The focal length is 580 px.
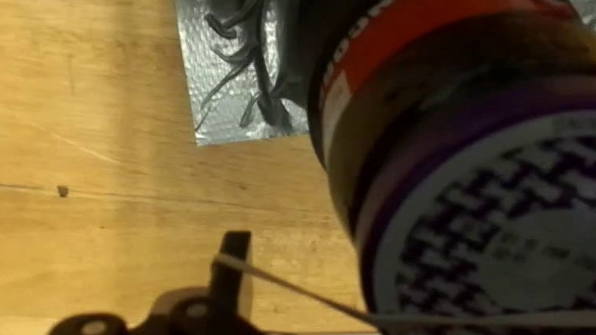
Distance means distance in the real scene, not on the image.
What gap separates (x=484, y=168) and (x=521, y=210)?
0.038 ft

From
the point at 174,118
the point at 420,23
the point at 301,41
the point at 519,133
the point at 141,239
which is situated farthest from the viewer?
the point at 141,239

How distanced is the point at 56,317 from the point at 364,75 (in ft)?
0.758

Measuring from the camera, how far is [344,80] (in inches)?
5.39

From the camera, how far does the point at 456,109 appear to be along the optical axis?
3.97 inches

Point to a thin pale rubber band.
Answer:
[484,318]

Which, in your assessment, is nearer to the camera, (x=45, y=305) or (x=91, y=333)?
(x=91, y=333)

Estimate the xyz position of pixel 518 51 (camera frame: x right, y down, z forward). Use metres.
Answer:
(0.041, -0.022, 0.108)

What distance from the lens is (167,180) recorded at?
9.83 inches

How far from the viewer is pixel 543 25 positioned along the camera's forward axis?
0.385 ft

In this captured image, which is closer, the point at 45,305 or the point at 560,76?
the point at 560,76

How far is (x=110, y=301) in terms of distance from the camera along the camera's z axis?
0.286 meters

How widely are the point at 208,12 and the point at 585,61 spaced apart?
139 millimetres

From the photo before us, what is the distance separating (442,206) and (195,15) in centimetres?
14.1

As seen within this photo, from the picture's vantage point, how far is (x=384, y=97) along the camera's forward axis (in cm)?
11.9

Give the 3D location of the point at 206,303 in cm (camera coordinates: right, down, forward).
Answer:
(-1.9, 2.8, 11.7)

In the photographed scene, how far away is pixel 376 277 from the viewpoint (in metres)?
0.107

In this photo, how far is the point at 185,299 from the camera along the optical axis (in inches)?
4.62
